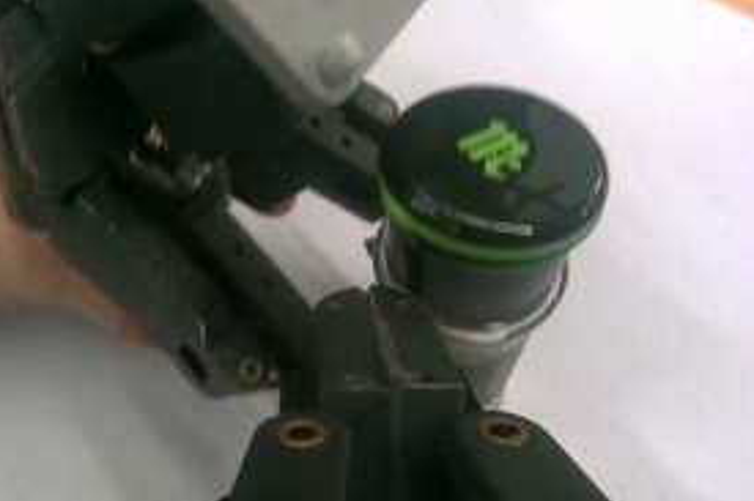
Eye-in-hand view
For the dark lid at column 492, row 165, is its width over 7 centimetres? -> No
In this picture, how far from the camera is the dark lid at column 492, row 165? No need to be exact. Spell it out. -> Ten centimetres
